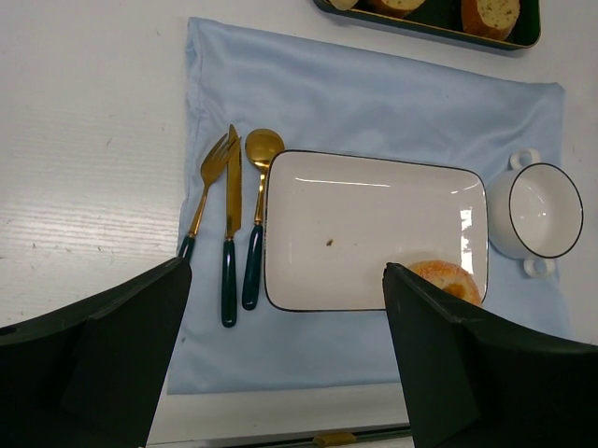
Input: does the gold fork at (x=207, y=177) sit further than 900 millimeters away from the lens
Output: nope
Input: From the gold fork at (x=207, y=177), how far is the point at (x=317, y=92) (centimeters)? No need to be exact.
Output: 15 centimeters
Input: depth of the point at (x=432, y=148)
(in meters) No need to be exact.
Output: 0.42 meters
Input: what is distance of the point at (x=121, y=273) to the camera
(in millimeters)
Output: 330 millimeters
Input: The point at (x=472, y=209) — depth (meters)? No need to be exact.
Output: 0.41 meters
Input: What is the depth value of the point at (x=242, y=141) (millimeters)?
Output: 367 millimeters
